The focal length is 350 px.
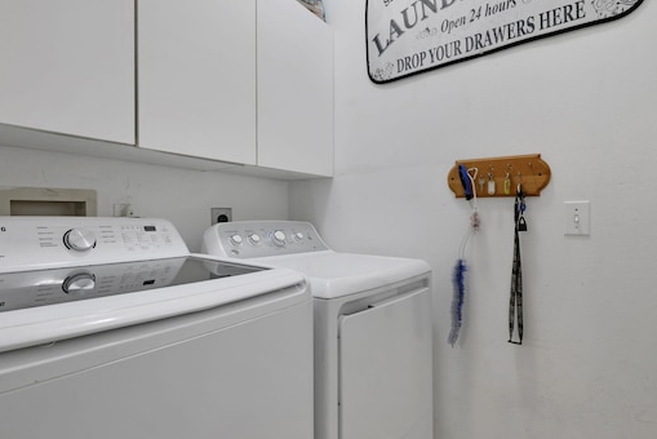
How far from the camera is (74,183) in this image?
119 cm

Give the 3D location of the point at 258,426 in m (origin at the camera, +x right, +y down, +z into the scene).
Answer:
(-0.15, 0.44, 0.74)

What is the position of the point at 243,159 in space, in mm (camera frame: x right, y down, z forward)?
(-331, -230, 1339)

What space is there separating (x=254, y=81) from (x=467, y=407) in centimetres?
157

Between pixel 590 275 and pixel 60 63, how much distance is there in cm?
169

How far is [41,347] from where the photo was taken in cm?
46

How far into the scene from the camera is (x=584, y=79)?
1.22m

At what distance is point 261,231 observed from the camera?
1.56m

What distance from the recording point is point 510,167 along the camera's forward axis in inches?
52.8

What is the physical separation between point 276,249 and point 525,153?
106cm

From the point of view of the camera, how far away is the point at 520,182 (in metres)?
1.32

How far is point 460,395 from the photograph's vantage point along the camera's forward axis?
58.2 inches

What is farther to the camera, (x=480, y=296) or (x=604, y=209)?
(x=480, y=296)

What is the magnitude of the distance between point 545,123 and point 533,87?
0.14 meters

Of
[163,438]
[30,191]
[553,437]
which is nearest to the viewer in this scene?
[163,438]

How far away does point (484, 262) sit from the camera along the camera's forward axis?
141cm

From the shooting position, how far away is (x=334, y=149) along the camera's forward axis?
1837 millimetres

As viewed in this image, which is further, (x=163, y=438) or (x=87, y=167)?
(x=87, y=167)

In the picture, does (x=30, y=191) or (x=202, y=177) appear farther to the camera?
(x=202, y=177)

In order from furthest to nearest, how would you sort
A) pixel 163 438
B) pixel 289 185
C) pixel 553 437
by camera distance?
pixel 289 185
pixel 553 437
pixel 163 438

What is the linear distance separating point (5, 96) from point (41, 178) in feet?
1.40

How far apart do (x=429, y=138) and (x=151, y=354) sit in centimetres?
135

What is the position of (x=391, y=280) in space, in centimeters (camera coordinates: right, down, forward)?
(20, 20, 116)
